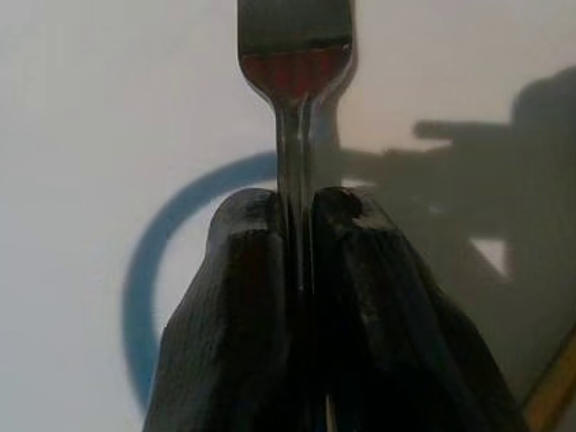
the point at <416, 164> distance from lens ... 11.0 cm
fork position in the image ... <291, 11>
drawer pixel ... no drawer visible
